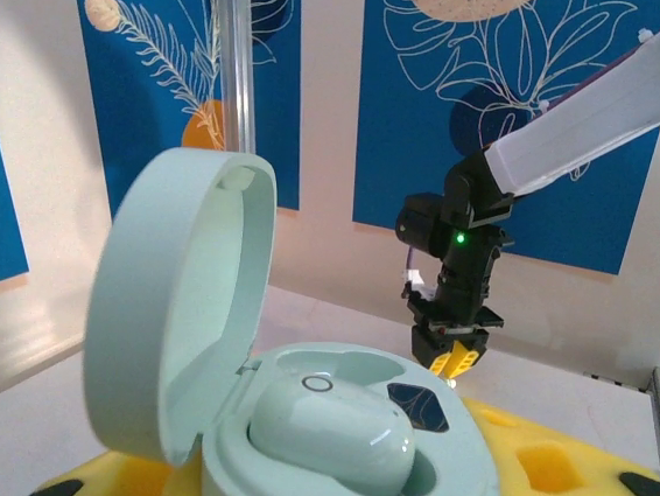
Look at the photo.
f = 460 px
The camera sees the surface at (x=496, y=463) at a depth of 7.3 cm.
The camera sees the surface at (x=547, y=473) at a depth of 7.9 cm.
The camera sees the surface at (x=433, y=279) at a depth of 77.1 cm.
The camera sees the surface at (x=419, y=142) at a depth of 71.3 cm.
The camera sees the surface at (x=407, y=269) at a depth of 62.5 cm.
